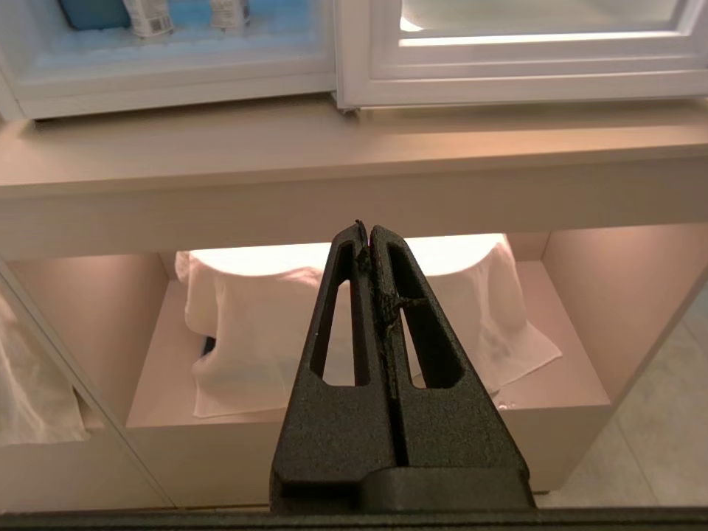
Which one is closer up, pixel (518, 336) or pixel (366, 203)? pixel (366, 203)
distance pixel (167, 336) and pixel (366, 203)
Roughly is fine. 602 millimetres
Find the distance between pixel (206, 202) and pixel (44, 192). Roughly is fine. 152 millimetres
